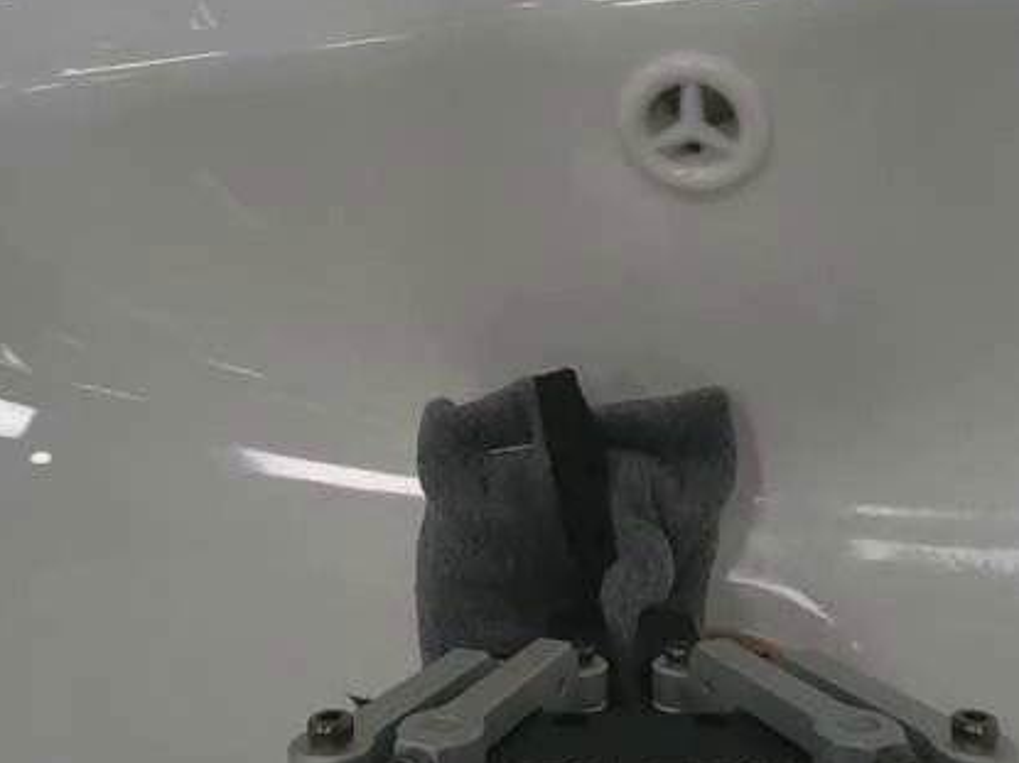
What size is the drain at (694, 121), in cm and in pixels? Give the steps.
Physical size ≈ 2.8 cm
Opposite edges: (619, 121), (767, 121)
Size in the image = 767 - 619 = 148 px
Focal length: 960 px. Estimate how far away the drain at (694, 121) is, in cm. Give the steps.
Distance = focal length * physical size / size in the image = 960 * 2.8 / 148 = 18.2 cm
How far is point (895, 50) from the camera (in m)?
0.16
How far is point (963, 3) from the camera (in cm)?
15.0
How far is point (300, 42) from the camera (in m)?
0.20
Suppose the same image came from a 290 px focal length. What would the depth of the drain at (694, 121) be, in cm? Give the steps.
Distance = focal length * physical size / size in the image = 290 * 2.8 / 148 = 5.5 cm
